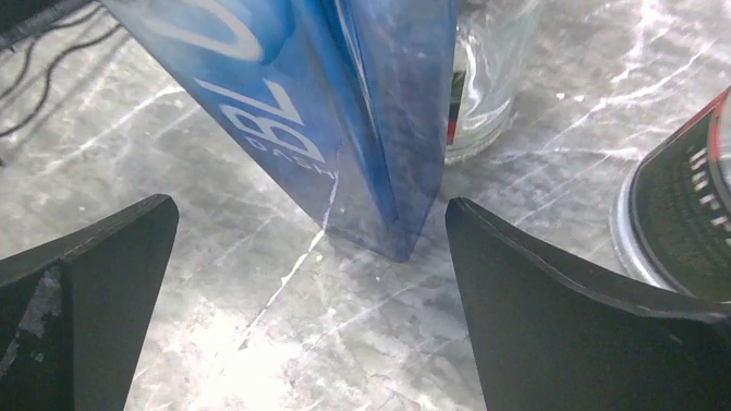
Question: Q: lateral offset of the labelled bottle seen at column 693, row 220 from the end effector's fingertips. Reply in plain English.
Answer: I need to move sideways to line up with the labelled bottle seen at column 693, row 220, and the move is 14.3 cm to the right.

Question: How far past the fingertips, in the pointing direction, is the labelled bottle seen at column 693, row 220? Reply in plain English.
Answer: Depth-wise, along the approach, the labelled bottle seen at column 693, row 220 lies in front of the fingers by 1.0 cm.

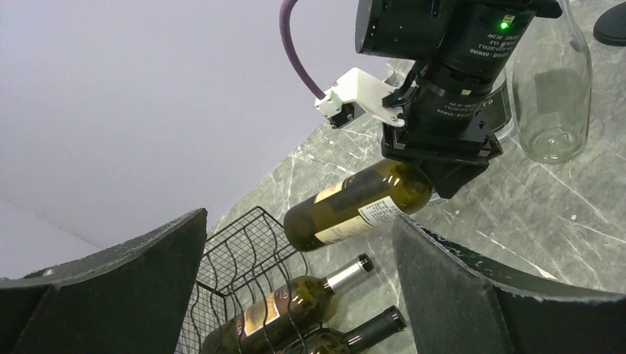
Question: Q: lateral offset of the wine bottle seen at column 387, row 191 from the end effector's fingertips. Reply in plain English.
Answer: I need to move sideways to line up with the wine bottle seen at column 387, row 191, and the move is 9.0 cm to the right.

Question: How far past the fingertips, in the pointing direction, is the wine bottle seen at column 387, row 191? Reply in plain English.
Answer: Depth-wise, along the approach, the wine bottle seen at column 387, row 191 lies in front of the fingers by 13.7 cm.

